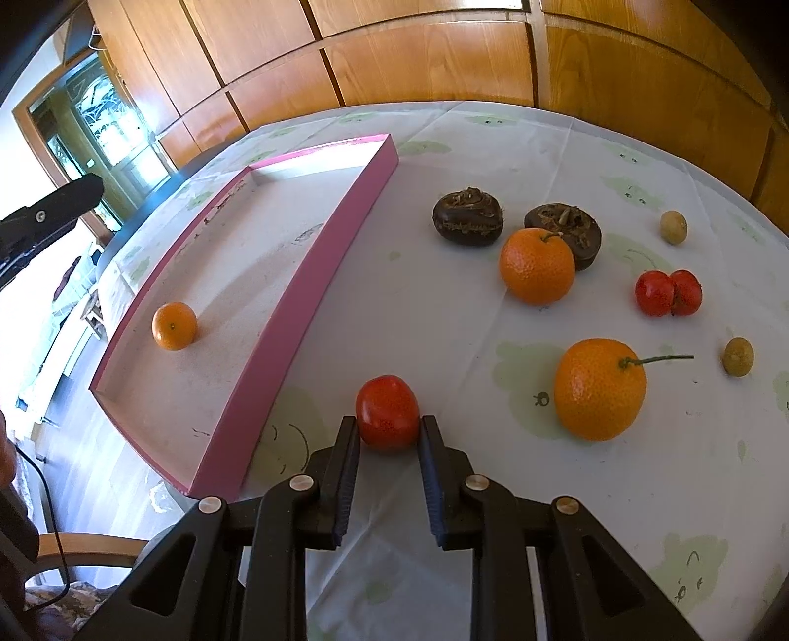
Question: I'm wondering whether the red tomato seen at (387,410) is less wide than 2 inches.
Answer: Yes.

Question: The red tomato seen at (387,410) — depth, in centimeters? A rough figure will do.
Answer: 11

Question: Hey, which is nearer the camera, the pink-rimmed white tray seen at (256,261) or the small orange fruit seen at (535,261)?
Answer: small orange fruit

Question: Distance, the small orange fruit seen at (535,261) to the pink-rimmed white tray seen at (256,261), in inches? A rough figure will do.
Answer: 8

